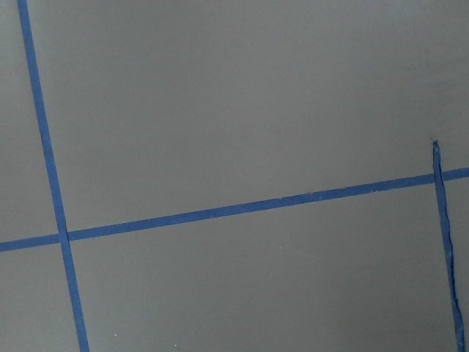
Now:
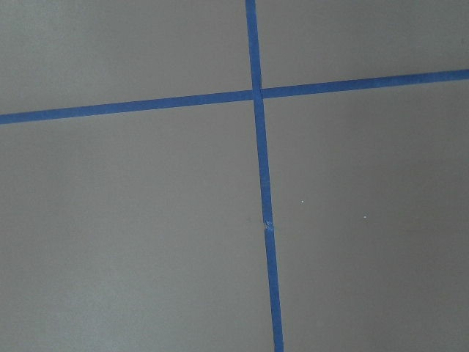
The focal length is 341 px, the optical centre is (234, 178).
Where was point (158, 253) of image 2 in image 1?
out of view
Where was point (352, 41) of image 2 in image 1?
[147, 183]
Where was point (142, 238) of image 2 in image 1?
out of view
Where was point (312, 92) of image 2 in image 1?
[114, 232]
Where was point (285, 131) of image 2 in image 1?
[93, 270]
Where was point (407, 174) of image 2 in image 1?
[210, 302]
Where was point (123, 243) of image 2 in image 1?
out of view
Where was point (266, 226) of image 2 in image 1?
out of view
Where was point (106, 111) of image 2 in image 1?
out of view
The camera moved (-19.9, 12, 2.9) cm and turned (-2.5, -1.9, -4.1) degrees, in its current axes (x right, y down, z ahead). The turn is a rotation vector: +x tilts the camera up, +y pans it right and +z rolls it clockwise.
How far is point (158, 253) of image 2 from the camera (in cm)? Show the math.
Match in image 1: out of view, so can't triangulate
Depth: about 36.6 cm
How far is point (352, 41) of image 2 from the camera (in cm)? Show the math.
Match in image 1: (147, 183)
Lens distortion: small
With the camera's turn undone = (147, 183) rotated by (2.5, 1.9, 4.1) degrees = (159, 162)
Parallax in x = 159 - 352 = -193 px
Pixels from centre = 159 - 234 = -75 px
Depth = (focal length * move right - pixels from centre * move ahead) / parallax = (341 * (-19.9) - (-75) * 2.9) / (-193) = (-6785.9 - (-217.5)) / (-193) = -6568.4 / (-193) = 34.0 cm
